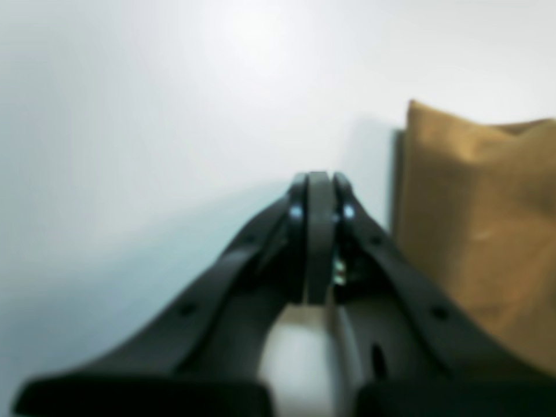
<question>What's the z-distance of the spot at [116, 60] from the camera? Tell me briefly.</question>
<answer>Looks like 11.8 centimeters.</answer>
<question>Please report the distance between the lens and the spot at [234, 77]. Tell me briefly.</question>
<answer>Estimated at 12.0 centimeters.</answer>
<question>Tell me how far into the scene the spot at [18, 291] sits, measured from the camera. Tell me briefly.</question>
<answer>11.7 centimeters.</answer>
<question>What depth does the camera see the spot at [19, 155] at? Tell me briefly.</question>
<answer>Close to 11.6 centimeters.</answer>
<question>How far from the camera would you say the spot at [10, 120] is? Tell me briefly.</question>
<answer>Estimated at 11.5 centimeters.</answer>
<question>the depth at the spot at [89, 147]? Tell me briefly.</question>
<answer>11.8 centimeters.</answer>
